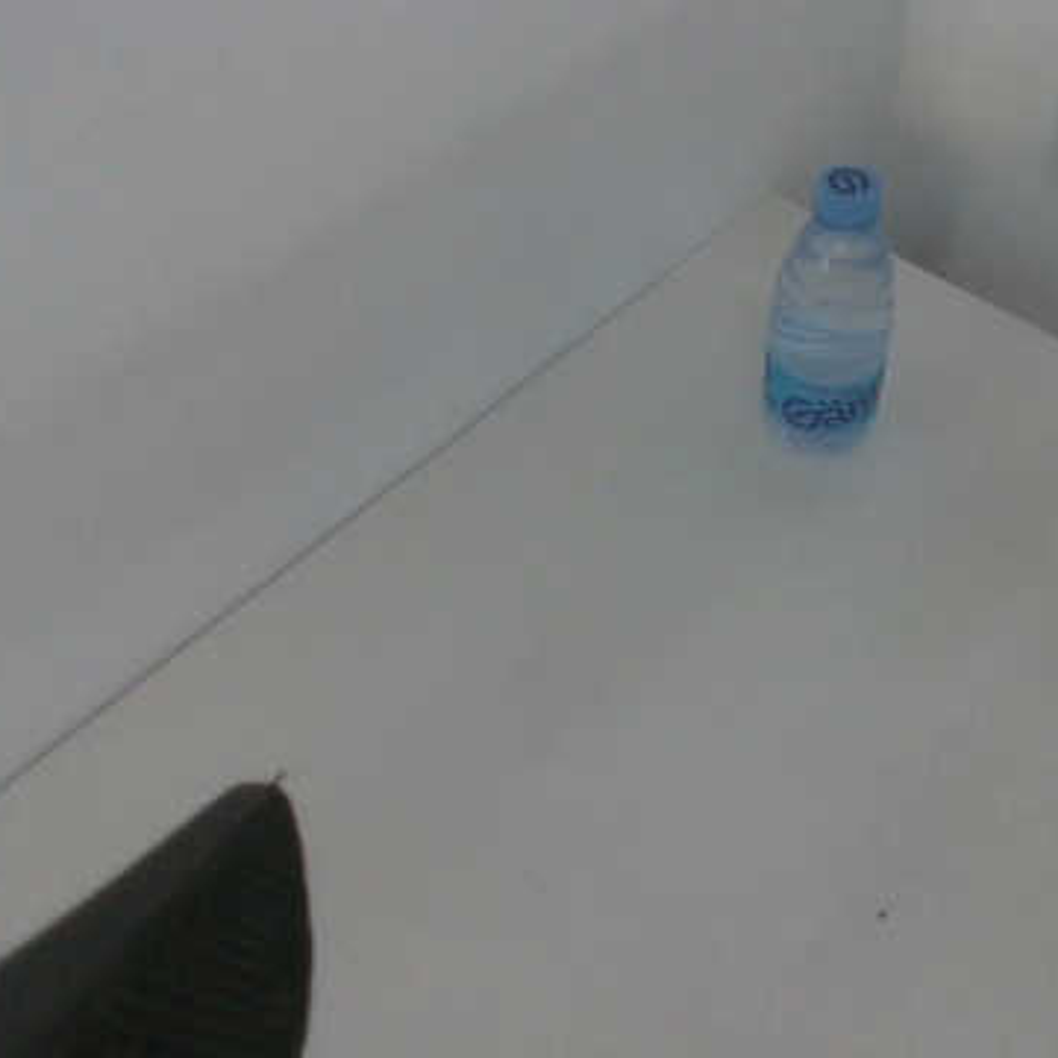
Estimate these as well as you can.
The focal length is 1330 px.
width across the bottle at [830, 312] - 62 mm
